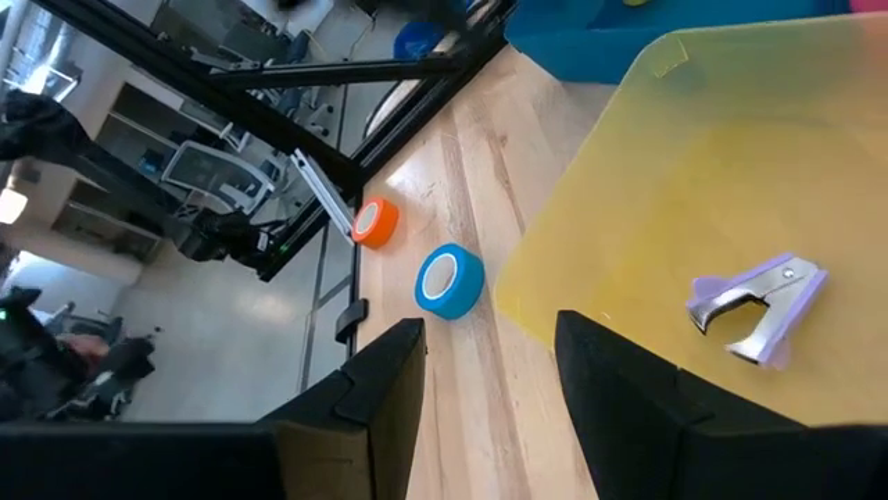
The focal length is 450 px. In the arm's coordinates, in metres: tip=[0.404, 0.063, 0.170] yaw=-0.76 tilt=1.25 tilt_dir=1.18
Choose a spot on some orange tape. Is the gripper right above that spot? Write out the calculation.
Orange tape: at (373, 221)
Going straight down, the gripper lands at: (755, 470)
Error right in the picture ≈ -0.272 m
Error up in the picture ≈ 0.321 m
Picture right, in the arm's axes = (cos(yaw), sin(yaw)) = (cos(-0.76), sin(-0.76)) = (0.725, -0.689)
Picture up, in the arm's axes = (-sin(yaw), cos(yaw)) = (0.689, 0.725)
Move = error right × picture right + error up × picture up = -0.272 × (0.725, -0.689) + 0.321 × (0.689, 0.725) = (0.024, 0.420) m
Target = tip + move = (0.404, 0.063) + (0.024, 0.420) = (0.428, 0.483) m
Distance to move = √(0.024² + 0.420²) = 0.421 m
Lined up (within 0.02 m)? 0.421 ≥ 0.02, so no
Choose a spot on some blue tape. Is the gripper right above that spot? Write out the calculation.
Blue tape: at (450, 279)
Going straight down, the gripper lands at: (755, 470)
Error right in the picture ≈ -0.152 m
Error up in the picture ≈ 0.171 m
Picture right, in the arm's axes = (cos(yaw), sin(yaw)) = (cos(-0.76), sin(-0.76)) = (0.725, -0.689)
Picture up, in the arm's axes = (-sin(yaw), cos(yaw)) = (0.689, 0.725)
Move = error right × picture right + error up × picture up = -0.152 × (0.725, -0.689) + 0.171 × (0.689, 0.725) = (0.008, 0.229) m
Target = tip + move = (0.404, 0.063) + (0.008, 0.229) = (0.412, 0.292) m
Distance to move = √(0.008² + 0.229²) = 0.229 m
Lined up (within 0.02 m)? 0.229 ≥ 0.02, so no
